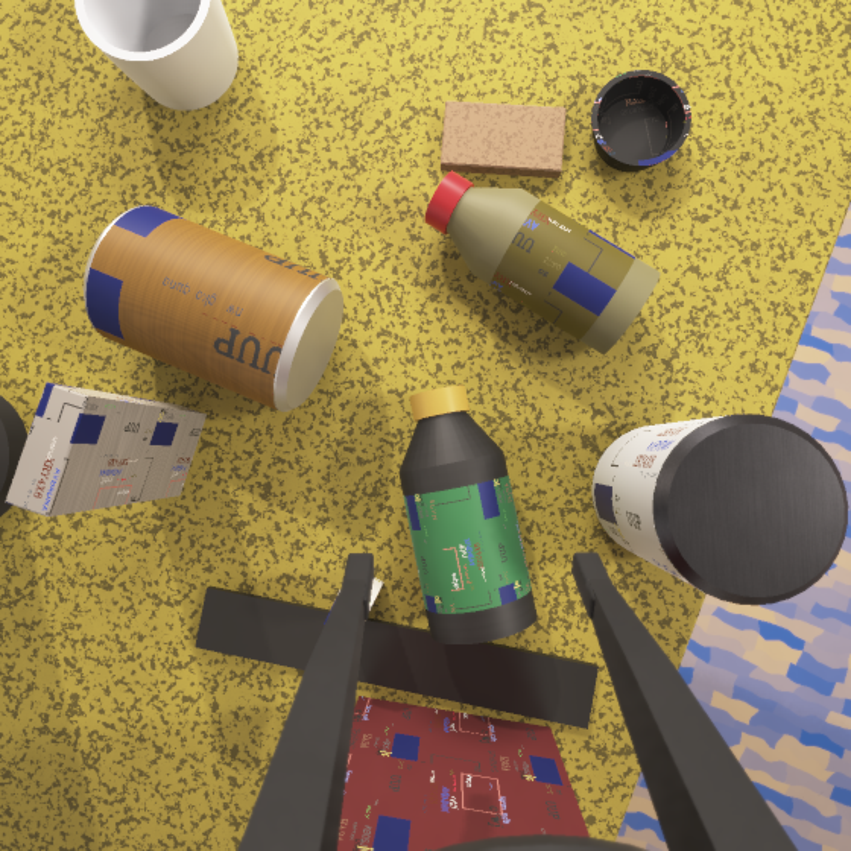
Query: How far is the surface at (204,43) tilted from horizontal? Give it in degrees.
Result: 86
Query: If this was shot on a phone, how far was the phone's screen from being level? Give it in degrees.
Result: 4
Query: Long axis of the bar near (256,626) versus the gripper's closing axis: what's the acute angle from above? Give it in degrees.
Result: 11
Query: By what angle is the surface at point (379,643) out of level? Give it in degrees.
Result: 0
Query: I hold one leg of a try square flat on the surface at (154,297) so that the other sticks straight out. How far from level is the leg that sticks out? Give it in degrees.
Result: 76
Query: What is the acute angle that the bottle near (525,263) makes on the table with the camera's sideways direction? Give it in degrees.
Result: 33
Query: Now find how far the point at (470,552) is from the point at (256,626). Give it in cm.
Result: 14.0
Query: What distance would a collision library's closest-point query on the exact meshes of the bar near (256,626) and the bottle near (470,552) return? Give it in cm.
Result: 1.0
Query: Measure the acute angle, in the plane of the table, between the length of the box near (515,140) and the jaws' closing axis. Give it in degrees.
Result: 5
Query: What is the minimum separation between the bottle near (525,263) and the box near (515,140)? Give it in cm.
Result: 1.7
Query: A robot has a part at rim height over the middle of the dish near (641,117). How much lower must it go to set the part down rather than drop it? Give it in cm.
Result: 1.5
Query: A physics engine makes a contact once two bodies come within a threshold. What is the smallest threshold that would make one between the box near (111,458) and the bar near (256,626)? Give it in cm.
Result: 5.5
